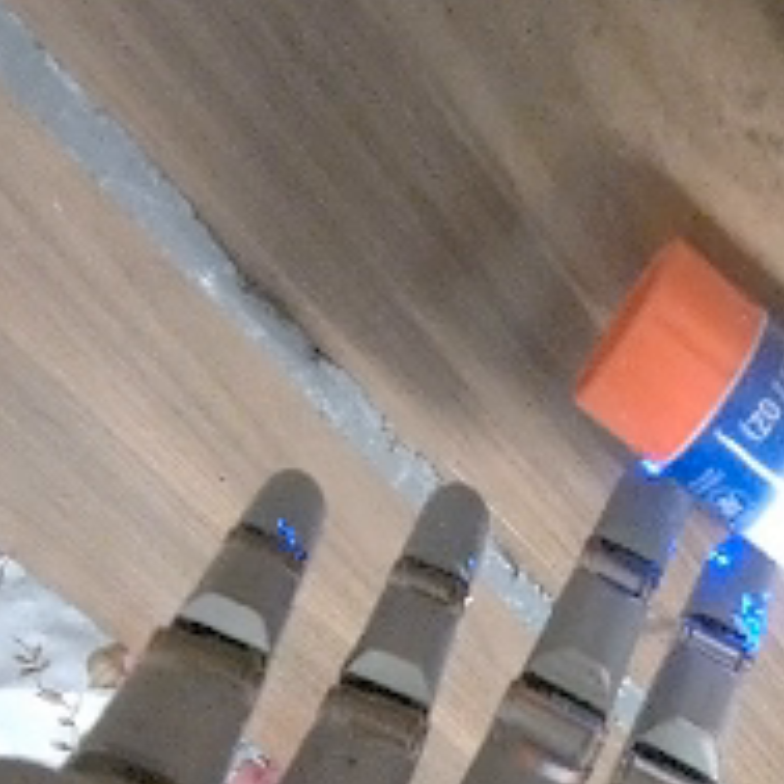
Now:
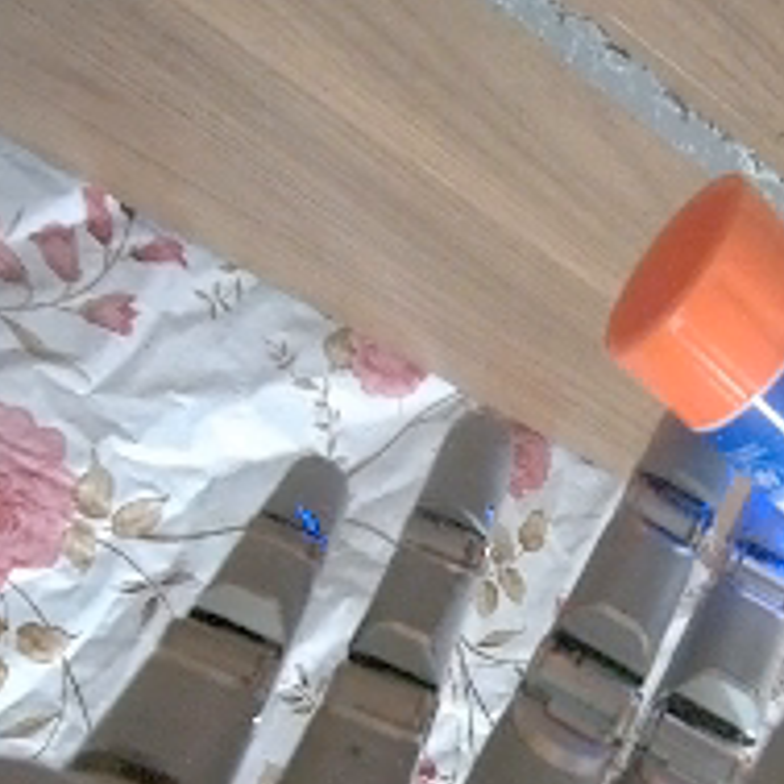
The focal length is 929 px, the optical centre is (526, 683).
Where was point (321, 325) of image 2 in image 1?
[91, 637]
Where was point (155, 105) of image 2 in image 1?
out of view
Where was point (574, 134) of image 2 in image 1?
[393, 553]
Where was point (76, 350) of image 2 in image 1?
out of view
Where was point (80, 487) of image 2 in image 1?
out of view
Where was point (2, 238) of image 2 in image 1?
out of view
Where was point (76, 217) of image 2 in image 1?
out of view
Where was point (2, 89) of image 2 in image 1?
out of view
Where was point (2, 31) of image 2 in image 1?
out of view
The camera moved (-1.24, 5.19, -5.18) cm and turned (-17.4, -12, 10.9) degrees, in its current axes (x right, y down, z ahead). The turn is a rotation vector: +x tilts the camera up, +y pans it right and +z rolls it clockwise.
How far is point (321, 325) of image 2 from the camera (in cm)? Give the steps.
In image 1: (91, 637)
Lens distortion: small, but non-square pixels can throw off triangulation
Estimated depth ≈ 48.0 cm
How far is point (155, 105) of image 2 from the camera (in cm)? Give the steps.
In image 1: out of view, so can't triangulate
Estimated depth ≈ 34.1 cm
